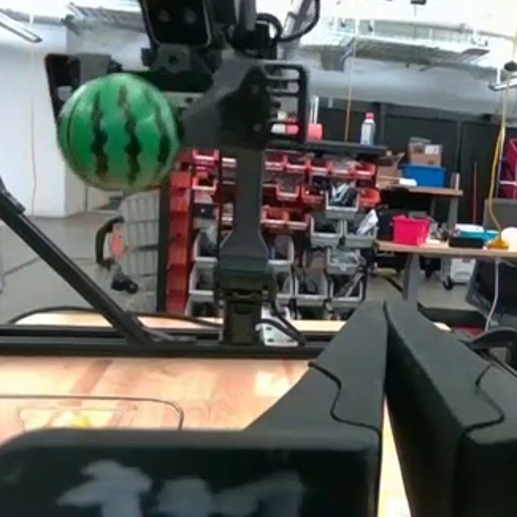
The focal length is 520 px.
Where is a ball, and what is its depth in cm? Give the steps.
Location: (118, 137)
Opposite edges: (57, 133), (178, 133)
Span in pixels = 178 - 57 = 121 px
Physical span ≈ 5.9 cm
Depth = focal length × physical span / span in pixels = 520 × 5.9 / 121 = 25.4 cm
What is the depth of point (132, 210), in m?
2.850
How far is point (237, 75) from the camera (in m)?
0.330
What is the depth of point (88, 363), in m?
0.683
